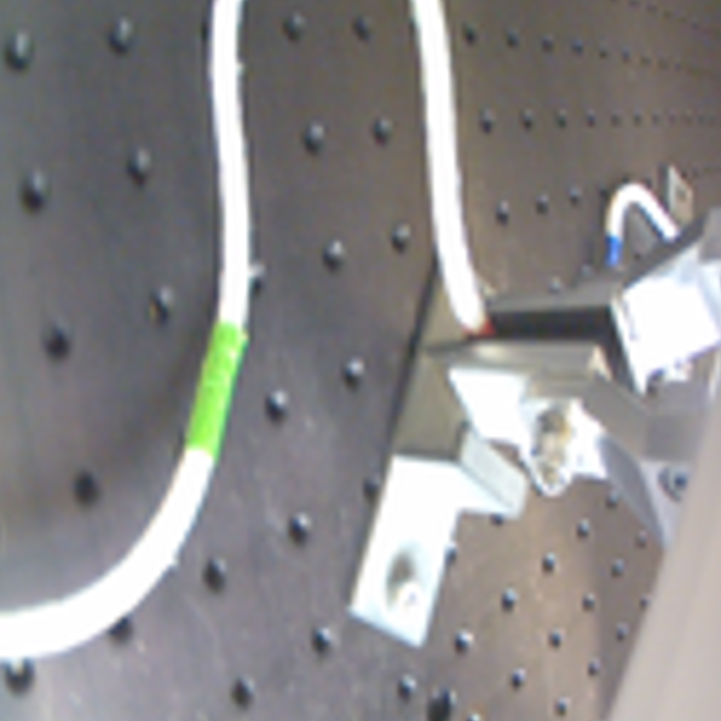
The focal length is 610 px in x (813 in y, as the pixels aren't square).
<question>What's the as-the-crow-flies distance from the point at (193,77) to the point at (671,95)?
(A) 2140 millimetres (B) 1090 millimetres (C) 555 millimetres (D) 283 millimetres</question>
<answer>(D) 283 millimetres</answer>
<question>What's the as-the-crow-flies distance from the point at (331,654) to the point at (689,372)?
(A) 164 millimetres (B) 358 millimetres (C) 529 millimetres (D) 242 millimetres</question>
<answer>(D) 242 millimetres</answer>
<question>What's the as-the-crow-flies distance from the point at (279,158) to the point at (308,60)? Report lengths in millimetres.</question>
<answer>24 millimetres.</answer>
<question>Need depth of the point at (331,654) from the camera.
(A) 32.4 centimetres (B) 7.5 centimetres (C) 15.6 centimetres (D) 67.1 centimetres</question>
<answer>(C) 15.6 centimetres</answer>
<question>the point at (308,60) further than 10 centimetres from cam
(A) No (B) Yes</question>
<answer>(B) Yes</answer>
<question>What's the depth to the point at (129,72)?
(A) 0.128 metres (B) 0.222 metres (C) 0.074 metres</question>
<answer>(A) 0.128 metres</answer>
